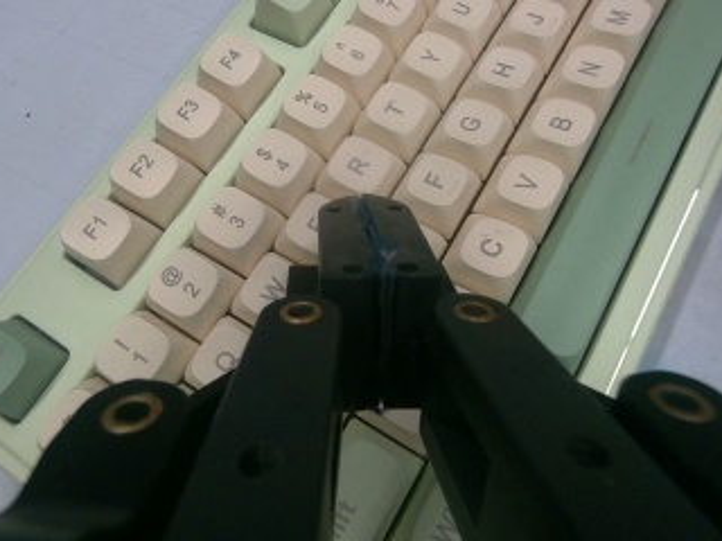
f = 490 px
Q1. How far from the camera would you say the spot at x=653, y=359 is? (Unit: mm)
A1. 128

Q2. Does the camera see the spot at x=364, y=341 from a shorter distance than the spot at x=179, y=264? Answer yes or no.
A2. yes

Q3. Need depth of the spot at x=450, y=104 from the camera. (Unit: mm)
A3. 132

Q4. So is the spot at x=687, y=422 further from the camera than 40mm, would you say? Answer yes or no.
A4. yes

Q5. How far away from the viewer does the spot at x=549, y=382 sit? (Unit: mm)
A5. 64

